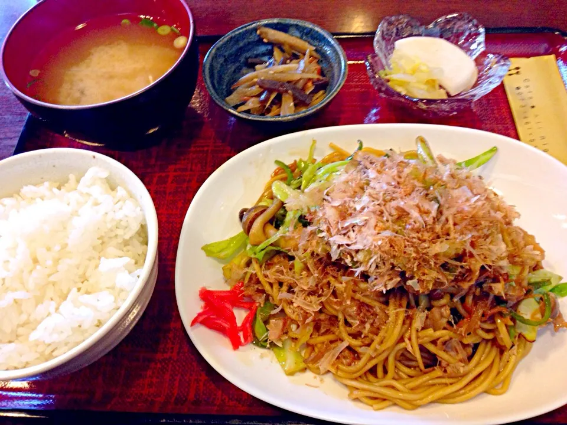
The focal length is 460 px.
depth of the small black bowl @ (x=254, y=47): 31.8 cm
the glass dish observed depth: 32.9 cm
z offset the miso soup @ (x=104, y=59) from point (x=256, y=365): 5.2 cm
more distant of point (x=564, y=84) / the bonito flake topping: point (x=564, y=84)
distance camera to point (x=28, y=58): 27.2 cm
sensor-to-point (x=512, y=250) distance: 23.0 cm
